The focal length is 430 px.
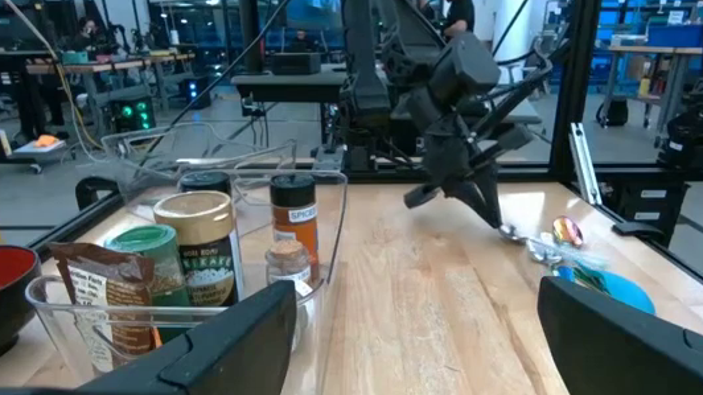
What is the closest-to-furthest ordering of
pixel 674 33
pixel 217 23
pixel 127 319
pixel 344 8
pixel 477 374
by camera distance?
pixel 127 319
pixel 477 374
pixel 344 8
pixel 674 33
pixel 217 23

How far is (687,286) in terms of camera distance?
41.4cm

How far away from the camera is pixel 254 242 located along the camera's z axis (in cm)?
54.6

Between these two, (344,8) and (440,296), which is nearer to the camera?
(440,296)

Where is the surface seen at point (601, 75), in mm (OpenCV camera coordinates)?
(2882, -1398, 4799)

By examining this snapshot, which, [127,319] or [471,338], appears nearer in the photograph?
[127,319]

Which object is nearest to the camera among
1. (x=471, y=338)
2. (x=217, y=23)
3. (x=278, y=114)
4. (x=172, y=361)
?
(x=172, y=361)

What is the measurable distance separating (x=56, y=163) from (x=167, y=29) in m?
1.917

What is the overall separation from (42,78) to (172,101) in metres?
1.536

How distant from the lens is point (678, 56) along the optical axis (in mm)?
3834

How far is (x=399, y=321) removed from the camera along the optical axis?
1.254 ft

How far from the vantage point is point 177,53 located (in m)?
4.877

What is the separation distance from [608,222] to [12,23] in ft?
15.449

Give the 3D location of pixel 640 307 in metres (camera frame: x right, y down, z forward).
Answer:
(0.262, 0.100, 0.368)

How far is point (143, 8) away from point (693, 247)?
5.427m

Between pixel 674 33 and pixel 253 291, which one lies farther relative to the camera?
pixel 674 33

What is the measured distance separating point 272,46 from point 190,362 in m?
1.212

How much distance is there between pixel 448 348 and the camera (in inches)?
13.63

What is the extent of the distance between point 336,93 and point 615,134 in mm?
4199

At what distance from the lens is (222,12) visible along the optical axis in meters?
4.982

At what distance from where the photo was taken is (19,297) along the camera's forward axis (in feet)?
1.099

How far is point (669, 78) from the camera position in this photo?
3999mm

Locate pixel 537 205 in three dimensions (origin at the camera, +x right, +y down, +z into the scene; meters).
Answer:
(0.285, 0.012, 0.639)
